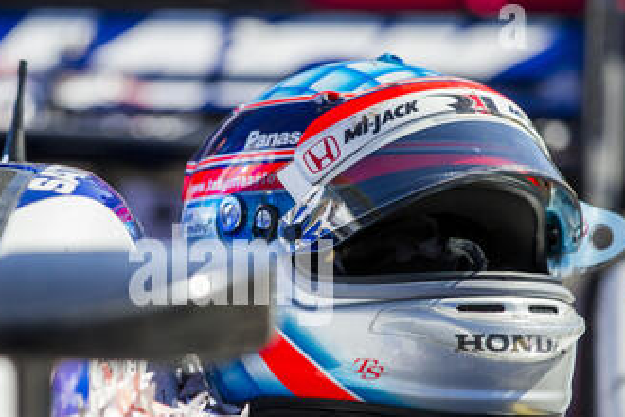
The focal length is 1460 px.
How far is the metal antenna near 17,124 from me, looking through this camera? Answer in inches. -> Somewhere near 47.8 in.
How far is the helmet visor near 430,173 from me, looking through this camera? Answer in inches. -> Somewhere near 41.7 in.
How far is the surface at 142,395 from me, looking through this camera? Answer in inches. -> Somewhere near 36.1 in.
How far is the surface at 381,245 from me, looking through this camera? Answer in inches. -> Somewhere near 48.4 in.
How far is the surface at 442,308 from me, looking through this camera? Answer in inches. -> Somewhere near 42.1 in.
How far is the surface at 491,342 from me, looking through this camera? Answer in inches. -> Somewhere near 42.2 in.
